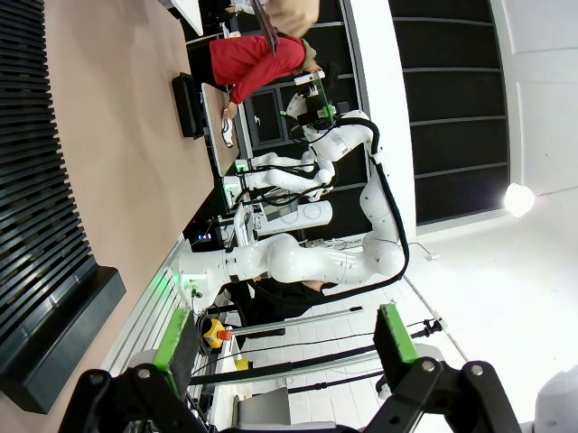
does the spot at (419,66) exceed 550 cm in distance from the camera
no

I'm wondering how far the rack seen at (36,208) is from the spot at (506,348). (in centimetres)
380.0

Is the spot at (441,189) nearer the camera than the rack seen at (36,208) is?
no

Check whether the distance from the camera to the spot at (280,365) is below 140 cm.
yes

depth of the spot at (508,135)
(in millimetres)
4906

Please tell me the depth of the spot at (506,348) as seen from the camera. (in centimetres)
273.2

